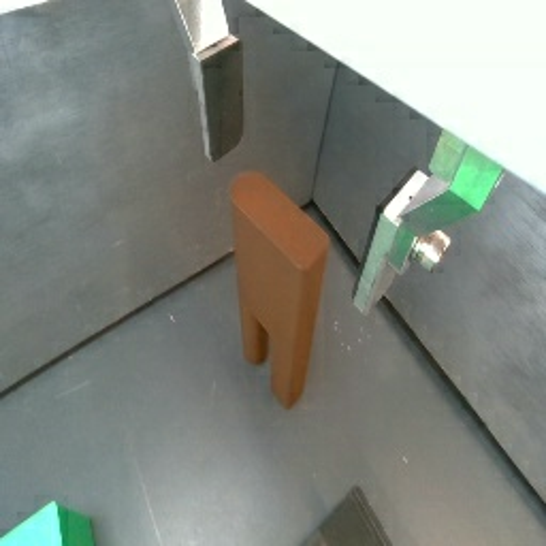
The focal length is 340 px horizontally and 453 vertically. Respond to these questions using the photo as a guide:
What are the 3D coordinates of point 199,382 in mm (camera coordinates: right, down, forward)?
(-60, 73, 300)

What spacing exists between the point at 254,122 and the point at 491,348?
271mm

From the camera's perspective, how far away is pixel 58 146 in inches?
11.22

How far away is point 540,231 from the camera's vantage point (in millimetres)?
260

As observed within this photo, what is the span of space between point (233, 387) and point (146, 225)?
142 millimetres

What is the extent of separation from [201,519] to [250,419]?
6.8 cm

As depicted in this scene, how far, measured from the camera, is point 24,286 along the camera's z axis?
0.935ft

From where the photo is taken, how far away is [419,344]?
31.5cm

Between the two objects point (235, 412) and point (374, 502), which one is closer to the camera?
point (374, 502)

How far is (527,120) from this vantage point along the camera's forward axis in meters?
0.061

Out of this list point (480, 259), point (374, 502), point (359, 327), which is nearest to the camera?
point (374, 502)

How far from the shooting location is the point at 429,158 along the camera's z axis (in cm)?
31.4

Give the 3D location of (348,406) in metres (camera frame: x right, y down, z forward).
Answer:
(0.071, 0.086, 0.290)

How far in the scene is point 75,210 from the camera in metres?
0.295

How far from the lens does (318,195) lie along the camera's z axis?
1.265ft

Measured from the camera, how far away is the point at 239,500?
0.842 feet

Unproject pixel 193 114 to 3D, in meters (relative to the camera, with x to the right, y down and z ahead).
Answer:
(-0.072, -0.119, 0.327)

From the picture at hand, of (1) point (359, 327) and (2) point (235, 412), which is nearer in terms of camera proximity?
(2) point (235, 412)

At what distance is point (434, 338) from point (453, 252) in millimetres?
60

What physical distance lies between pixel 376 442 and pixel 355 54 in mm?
254

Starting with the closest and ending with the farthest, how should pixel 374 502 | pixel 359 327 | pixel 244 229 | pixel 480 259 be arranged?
pixel 244 229 < pixel 374 502 < pixel 480 259 < pixel 359 327

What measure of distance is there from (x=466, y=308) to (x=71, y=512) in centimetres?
32.7
